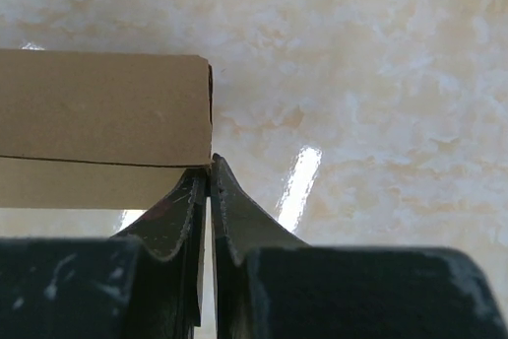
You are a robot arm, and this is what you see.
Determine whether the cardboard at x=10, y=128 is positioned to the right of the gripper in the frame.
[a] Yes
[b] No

[b]

